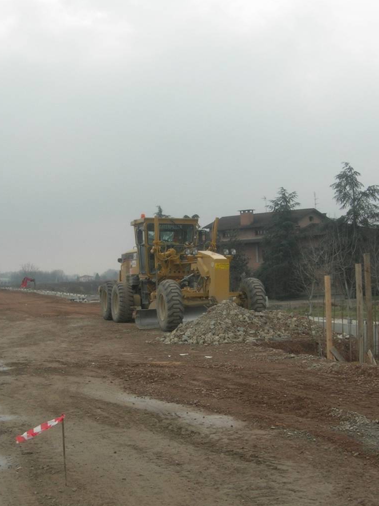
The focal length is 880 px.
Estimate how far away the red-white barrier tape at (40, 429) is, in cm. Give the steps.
Opposite edges: (16, 441), (64, 416)
Physical size: about 41.2 cm
Size in pixels = sqrt((64 - 16)^2 + (441 - 416)^2) = 54 px
Depth = focal length * physical size / size in pixels = 880 * 41.2 / 54 = 671.4 cm
